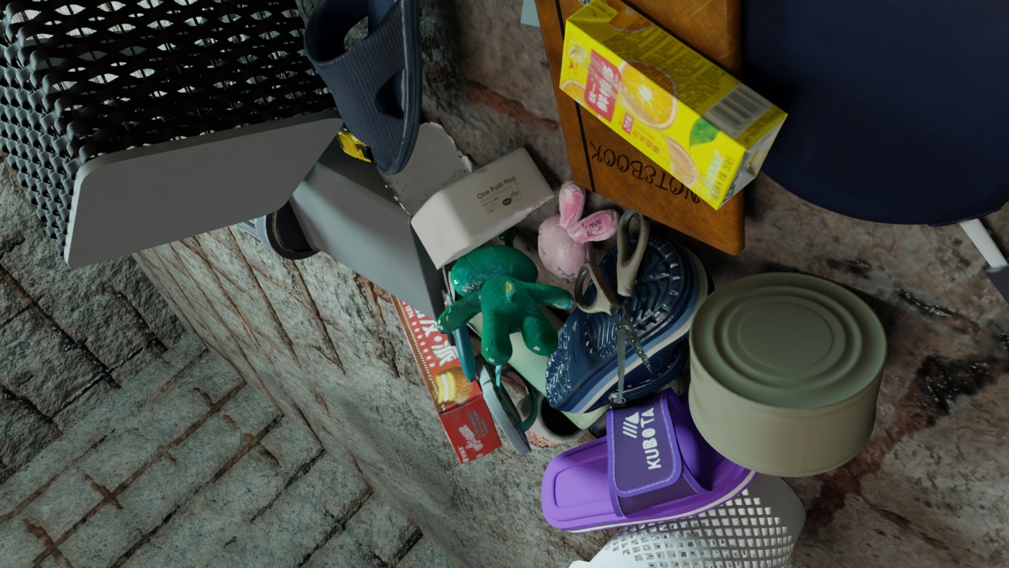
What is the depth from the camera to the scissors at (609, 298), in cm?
56.7
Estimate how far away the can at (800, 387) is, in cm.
50.7
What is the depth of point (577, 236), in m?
0.626
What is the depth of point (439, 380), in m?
0.901
